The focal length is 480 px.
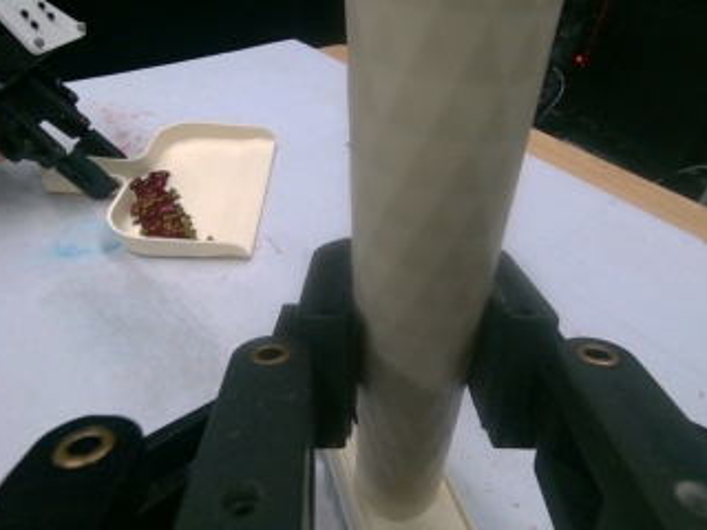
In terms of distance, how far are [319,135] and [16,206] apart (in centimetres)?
26.9

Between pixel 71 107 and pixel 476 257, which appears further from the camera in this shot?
pixel 71 107

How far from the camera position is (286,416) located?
6.0 centimetres

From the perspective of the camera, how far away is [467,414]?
0.266 meters

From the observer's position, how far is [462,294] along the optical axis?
3.04 inches

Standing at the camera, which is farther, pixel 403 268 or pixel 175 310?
pixel 175 310

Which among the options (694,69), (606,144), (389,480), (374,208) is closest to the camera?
(374,208)

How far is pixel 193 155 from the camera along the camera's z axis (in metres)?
0.444

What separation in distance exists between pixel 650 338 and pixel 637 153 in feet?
5.582

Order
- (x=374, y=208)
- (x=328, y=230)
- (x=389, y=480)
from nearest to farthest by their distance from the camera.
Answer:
(x=374, y=208) → (x=389, y=480) → (x=328, y=230)

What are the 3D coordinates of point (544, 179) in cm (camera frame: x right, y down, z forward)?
(18.2, -8.1, 45.2)

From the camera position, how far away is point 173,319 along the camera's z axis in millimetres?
301

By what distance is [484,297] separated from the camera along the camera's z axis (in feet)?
0.268

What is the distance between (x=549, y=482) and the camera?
0.243 feet

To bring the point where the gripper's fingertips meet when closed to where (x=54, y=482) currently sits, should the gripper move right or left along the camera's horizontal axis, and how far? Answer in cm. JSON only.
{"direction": "left", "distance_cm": 4.5}

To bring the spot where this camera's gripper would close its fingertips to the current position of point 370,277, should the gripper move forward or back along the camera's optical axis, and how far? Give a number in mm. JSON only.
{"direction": "back", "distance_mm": 33}

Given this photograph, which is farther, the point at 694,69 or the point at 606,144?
the point at 606,144

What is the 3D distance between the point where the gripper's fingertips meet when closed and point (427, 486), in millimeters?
50

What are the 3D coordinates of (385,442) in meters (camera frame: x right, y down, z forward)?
(0.007, 0.038, 0.102)

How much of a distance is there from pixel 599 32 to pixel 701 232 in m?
1.672

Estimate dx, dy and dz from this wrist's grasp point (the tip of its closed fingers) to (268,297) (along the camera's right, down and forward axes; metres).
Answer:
(-0.068, 0.013, 0.207)

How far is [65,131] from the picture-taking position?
15.07 inches

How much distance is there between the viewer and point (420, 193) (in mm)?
66

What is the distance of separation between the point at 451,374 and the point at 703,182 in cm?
181.2

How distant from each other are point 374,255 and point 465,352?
1.06 inches

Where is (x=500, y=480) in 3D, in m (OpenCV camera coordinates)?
(0.073, 0.108, 0.236)

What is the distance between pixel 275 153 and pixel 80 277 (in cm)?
20.9
